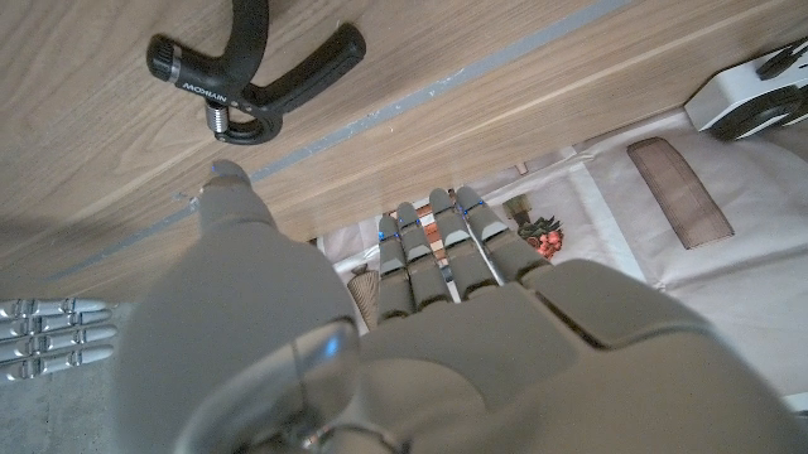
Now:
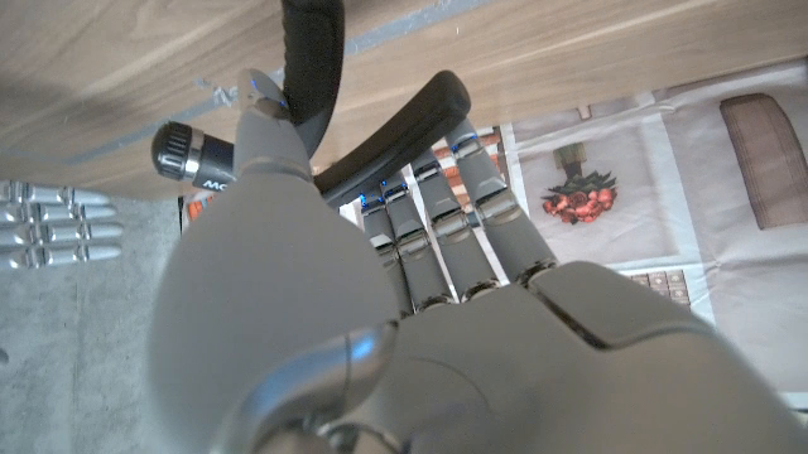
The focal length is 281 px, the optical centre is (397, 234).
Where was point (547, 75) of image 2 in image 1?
[478, 146]
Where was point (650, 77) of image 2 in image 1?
[566, 136]
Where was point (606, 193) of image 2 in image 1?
[554, 235]
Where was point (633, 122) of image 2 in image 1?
[562, 172]
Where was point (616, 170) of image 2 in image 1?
[558, 214]
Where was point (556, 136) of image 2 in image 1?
[502, 191]
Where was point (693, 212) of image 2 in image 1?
[630, 242]
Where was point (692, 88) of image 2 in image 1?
[603, 139]
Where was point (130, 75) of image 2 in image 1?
[114, 199]
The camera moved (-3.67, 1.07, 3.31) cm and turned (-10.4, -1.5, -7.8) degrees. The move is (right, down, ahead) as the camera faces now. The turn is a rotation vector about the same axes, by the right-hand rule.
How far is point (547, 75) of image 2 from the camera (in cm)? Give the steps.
In image 1: (478, 146)
Lens distortion: small, but non-square pixels can throw off triangulation
Depth ≈ 35.1 cm
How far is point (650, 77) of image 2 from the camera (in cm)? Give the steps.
In image 1: (566, 136)
Lens distortion: small, but non-square pixels can throw off triangulation
Depth ≈ 37.3 cm
